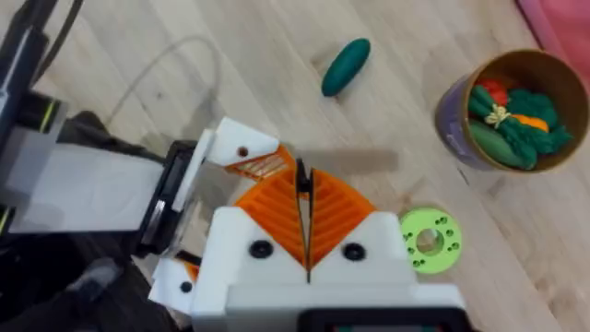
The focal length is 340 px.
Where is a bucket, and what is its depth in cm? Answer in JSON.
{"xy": [512, 105], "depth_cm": 40.6}
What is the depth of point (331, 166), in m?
0.468
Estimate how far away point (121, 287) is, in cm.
141.0
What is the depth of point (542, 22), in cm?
44.7
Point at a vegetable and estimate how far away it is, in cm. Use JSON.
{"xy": [346, 67], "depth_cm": 43.6}
